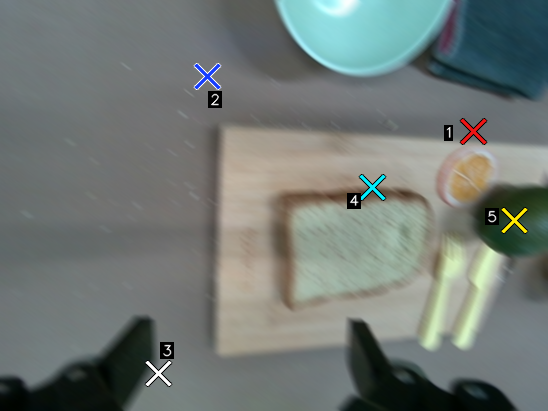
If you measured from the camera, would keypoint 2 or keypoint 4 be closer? keypoint 2
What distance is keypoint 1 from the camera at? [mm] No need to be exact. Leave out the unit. 315
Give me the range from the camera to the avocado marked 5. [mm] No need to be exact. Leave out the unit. 289
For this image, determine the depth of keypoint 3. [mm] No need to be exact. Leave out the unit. 358
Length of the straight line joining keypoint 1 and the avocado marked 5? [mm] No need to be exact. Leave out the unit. 91
